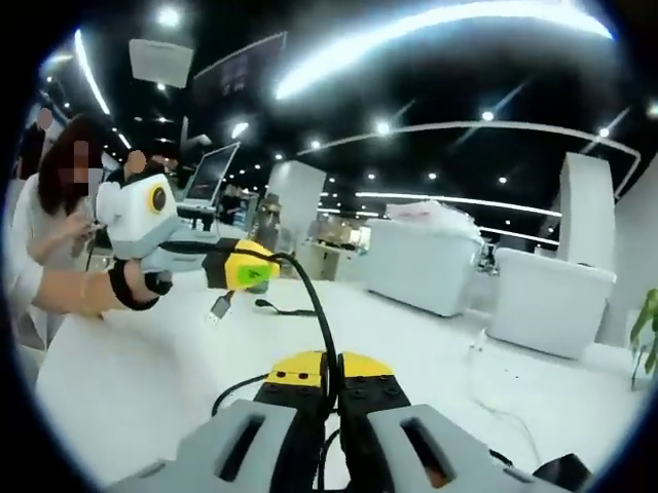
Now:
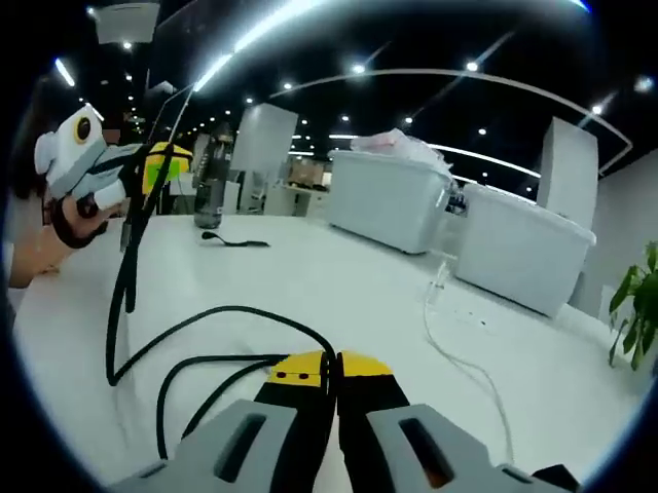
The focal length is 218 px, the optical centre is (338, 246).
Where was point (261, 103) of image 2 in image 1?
[290, 160]
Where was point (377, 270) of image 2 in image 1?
[420, 337]
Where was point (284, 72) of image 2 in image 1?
[314, 130]
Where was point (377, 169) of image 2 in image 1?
[415, 238]
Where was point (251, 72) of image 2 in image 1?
[282, 129]
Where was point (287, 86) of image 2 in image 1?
[316, 144]
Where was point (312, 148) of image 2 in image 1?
[338, 205]
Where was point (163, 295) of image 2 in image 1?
[230, 365]
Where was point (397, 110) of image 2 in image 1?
[421, 166]
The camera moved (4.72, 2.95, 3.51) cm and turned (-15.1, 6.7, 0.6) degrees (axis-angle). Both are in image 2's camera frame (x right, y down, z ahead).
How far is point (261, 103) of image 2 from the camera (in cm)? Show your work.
Match in image 1: (290, 160)
Lens distortion: too large to triangulate
Depth ≈ 391.4 cm
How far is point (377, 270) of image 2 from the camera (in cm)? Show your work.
Match in image 1: (420, 337)
Lens distortion: too large to triangulate
Depth ≈ 44.4 cm
